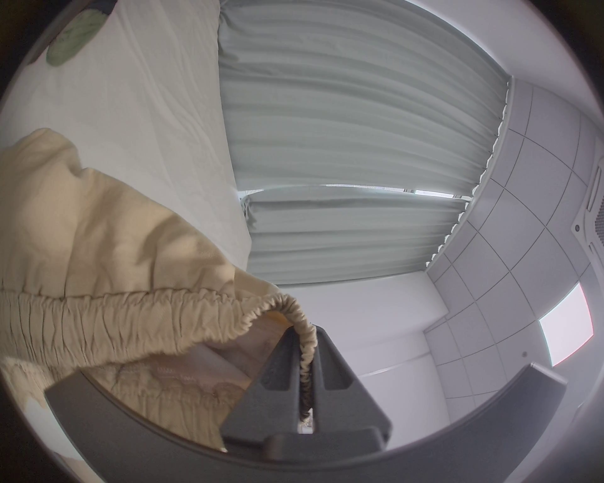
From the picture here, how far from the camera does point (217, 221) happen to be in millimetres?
806

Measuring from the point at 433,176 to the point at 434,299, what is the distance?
6.097 feet

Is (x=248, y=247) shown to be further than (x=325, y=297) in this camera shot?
No

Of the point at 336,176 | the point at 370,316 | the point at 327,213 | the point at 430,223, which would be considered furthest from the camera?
the point at 370,316

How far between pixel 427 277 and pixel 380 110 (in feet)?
8.257

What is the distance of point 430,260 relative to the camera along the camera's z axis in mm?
2117

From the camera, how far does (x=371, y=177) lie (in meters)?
1.206

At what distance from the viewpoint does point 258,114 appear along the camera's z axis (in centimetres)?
85.5

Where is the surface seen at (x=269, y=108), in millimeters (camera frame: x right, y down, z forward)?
(-203, -836, 837)

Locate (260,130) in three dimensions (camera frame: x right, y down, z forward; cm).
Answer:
(-27.0, -73.3, 92.8)

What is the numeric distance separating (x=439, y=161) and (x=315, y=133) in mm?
1150

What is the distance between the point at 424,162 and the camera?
1.109m

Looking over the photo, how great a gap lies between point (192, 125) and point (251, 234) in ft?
3.659

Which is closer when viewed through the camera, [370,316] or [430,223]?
[430,223]

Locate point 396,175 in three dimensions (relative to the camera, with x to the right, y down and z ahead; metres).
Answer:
(0.804, -0.559, 1.205)

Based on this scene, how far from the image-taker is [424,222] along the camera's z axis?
1558 millimetres

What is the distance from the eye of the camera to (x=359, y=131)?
95.6 cm

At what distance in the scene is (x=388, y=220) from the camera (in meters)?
1.487

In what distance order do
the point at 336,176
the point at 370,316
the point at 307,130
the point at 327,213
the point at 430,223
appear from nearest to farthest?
the point at 307,130 < the point at 336,176 < the point at 327,213 < the point at 430,223 < the point at 370,316

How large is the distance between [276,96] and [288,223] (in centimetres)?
97.6

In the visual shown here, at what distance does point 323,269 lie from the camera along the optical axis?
192.5 centimetres

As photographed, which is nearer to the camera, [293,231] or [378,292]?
[293,231]

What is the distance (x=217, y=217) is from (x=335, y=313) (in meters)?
1.745
